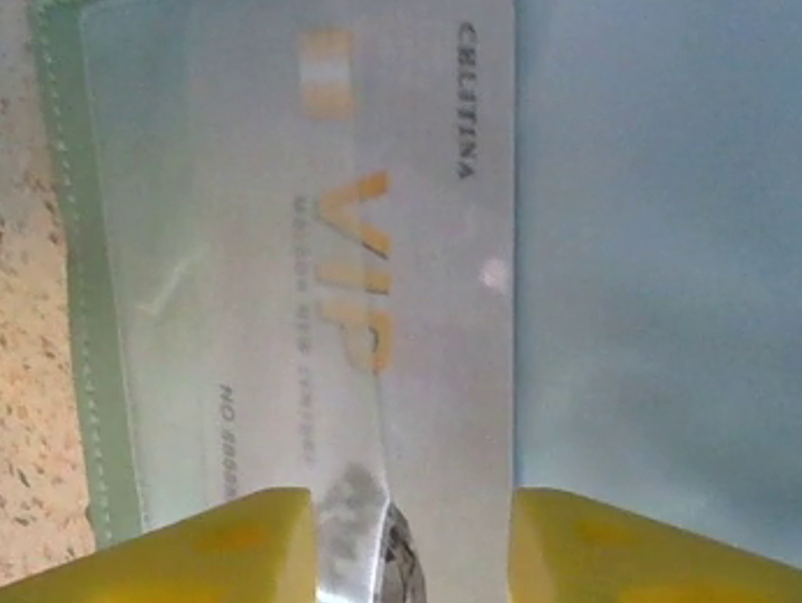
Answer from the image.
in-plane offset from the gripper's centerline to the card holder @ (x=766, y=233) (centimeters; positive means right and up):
(+4.0, +2.3)
